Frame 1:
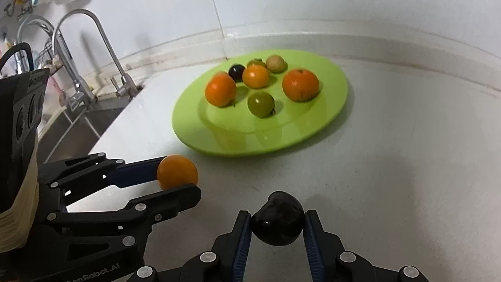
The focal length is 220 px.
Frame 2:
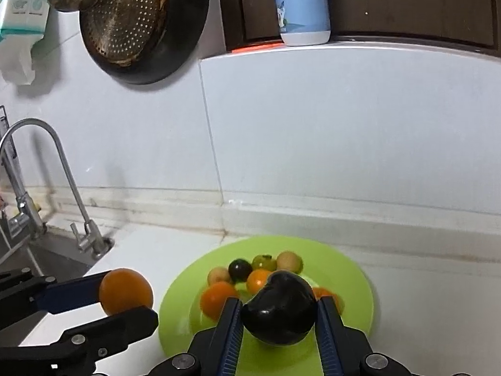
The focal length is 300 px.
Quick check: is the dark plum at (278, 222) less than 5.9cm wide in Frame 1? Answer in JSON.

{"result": true}

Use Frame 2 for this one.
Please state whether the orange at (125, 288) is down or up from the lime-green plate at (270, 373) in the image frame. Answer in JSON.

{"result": "up"}

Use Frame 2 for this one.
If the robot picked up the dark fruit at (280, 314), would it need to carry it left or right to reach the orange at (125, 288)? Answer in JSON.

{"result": "left"}

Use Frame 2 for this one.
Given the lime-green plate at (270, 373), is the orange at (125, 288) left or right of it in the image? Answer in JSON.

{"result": "left"}

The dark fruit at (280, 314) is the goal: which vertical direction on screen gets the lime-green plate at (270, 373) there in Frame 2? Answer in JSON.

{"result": "up"}

